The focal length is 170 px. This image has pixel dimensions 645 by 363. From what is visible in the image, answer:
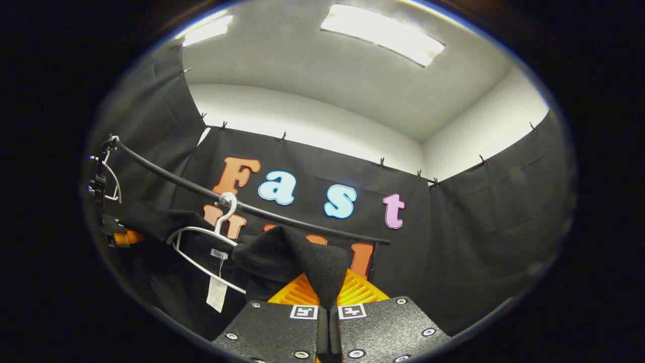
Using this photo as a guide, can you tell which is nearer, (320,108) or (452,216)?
(452,216)

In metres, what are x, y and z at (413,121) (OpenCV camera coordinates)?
(1.496, -1.208, 2.187)

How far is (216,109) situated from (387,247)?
7.340 ft

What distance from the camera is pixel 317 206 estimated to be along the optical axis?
0.98 meters

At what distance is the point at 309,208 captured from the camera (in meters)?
0.96

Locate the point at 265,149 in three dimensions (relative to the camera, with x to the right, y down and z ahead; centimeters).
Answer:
(-43.4, -29.7, 111.7)

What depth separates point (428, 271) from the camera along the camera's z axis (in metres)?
0.81

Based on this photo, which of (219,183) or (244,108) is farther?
(244,108)

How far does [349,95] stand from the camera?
198.3 cm

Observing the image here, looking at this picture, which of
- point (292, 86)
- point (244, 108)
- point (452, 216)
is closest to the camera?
point (452, 216)

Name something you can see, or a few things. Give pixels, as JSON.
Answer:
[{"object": "hanger", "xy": [201, 232]}, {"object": "rail", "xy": [176, 179]}]

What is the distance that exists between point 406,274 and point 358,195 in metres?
0.72

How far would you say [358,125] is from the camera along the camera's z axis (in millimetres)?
2110

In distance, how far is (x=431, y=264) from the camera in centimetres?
82.9

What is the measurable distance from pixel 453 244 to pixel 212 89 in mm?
3146

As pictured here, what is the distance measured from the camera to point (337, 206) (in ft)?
3.25

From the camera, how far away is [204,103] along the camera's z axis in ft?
4.31

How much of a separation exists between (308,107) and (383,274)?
2325 mm
